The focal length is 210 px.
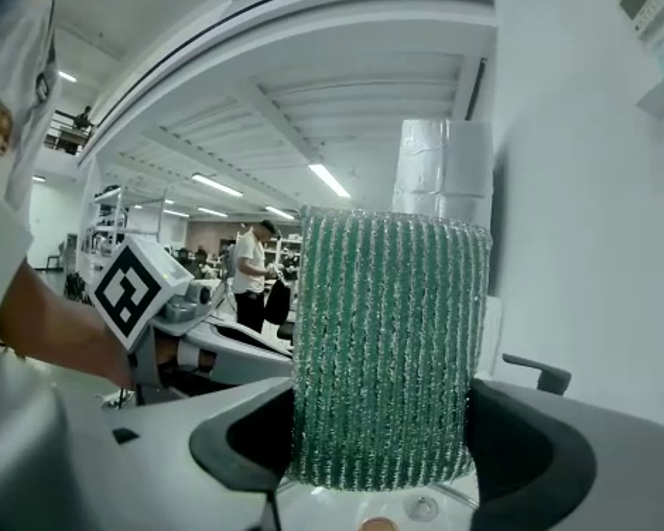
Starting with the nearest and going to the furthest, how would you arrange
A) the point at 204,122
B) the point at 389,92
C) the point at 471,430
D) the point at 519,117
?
1. the point at 471,430
2. the point at 519,117
3. the point at 389,92
4. the point at 204,122

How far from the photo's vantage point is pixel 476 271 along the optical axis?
0.07m

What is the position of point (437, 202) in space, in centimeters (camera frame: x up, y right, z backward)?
(22.9, 36.4, -67.7)

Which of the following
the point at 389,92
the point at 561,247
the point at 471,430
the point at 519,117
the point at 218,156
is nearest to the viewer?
the point at 471,430

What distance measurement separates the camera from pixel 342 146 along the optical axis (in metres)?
2.64

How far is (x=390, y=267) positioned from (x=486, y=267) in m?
0.04

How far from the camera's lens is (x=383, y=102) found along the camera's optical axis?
171.7 cm

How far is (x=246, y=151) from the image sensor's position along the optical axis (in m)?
3.00

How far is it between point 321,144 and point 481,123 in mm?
2436

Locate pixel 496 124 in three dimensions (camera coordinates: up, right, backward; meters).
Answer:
(0.688, 0.733, -0.712)

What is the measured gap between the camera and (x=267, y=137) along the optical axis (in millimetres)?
2567

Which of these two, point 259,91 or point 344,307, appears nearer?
point 344,307

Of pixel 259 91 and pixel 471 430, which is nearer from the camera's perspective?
pixel 471 430

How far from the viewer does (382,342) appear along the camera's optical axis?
72 mm

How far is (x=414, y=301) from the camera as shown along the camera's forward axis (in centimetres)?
7.1

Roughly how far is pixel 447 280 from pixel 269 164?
3805mm

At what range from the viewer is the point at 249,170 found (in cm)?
364.2

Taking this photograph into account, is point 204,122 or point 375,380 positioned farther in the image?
point 204,122

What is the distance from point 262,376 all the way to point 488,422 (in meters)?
0.17

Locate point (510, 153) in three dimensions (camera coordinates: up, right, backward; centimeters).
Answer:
(43.8, 63.9, -56.8)

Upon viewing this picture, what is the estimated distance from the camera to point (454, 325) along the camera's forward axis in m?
0.07

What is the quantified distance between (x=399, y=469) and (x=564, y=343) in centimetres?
44.0

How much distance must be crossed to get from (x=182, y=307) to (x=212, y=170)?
412.4 centimetres
